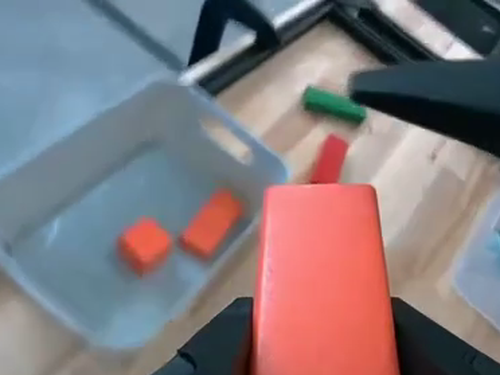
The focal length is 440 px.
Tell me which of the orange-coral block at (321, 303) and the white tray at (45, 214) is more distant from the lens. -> white tray
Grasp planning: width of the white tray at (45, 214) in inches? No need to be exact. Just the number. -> 8
